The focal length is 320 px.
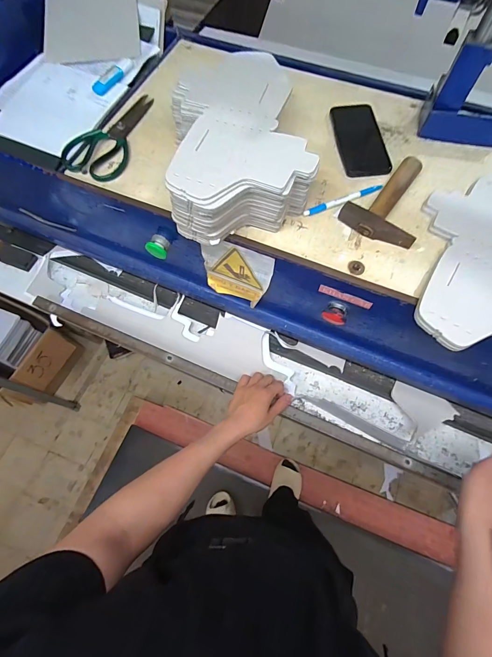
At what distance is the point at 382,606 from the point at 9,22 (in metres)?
1.944

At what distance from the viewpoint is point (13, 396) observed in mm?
1370

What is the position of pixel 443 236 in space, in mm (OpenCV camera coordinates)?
(294, -136, 482)

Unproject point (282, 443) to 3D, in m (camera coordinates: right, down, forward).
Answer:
(0.173, 0.541, 1.531)

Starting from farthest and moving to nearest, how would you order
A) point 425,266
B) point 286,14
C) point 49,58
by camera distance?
point 286,14, point 49,58, point 425,266

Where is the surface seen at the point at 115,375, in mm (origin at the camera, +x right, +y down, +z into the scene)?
(-660, 238, 1645)

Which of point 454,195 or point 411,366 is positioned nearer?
point 454,195

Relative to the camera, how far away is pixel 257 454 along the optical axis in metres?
1.411

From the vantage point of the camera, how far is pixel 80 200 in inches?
21.88

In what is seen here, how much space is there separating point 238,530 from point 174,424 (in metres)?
1.034

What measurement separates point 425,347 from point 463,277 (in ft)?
0.431

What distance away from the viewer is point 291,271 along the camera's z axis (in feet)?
1.602

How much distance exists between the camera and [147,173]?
54.4 centimetres

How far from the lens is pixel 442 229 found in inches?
18.70

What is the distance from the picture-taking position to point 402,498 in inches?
56.46

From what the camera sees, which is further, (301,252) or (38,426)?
(38,426)

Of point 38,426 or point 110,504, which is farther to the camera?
point 38,426

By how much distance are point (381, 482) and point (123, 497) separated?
1395mm

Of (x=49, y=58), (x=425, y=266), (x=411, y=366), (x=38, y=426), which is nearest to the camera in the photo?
(x=425, y=266)

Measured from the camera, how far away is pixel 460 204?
48.9 cm

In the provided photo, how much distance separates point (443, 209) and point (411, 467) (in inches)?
17.45

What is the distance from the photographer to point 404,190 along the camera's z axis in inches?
19.57

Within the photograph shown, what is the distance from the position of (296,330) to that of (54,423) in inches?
57.12
